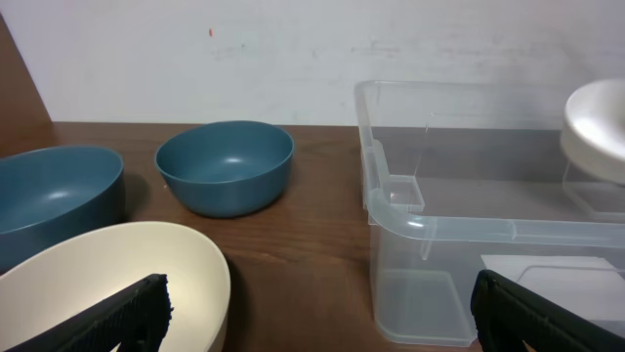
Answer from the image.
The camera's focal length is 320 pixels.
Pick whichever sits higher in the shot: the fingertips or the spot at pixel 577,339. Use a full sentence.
The fingertips are higher in the shot.

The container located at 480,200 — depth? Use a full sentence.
From the lens, the container located at 480,200 is about 0.397 m away.

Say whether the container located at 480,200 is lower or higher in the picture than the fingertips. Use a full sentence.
The container located at 480,200 is higher in the picture.

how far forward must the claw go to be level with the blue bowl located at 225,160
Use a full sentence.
The axial distance from the jaws to the blue bowl located at 225,160 is 0.360 m.

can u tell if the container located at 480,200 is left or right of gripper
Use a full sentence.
Relative to the gripper, the container located at 480,200 is on the right.

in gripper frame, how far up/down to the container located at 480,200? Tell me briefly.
You'd move 0.130 m down.

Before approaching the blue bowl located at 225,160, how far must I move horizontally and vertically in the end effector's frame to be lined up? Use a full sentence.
It's 0.133 m left and 0.113 m down in the gripper's frame.

